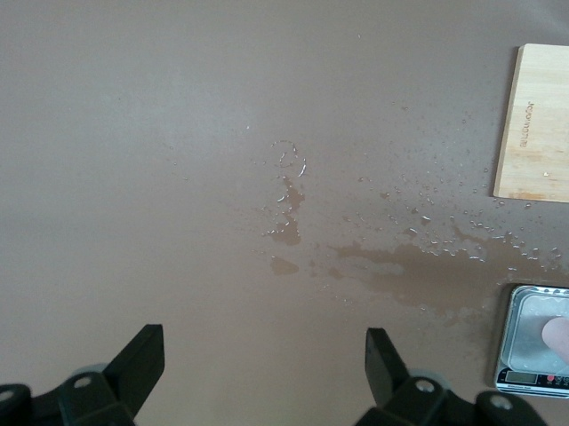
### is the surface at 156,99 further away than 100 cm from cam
No

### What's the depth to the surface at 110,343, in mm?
About 641 mm

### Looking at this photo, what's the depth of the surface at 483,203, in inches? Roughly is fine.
About 23 in

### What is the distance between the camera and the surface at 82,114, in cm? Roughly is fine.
About 57 cm

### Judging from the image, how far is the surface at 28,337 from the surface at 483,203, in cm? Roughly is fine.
About 86 cm

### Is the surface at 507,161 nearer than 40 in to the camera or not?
Yes

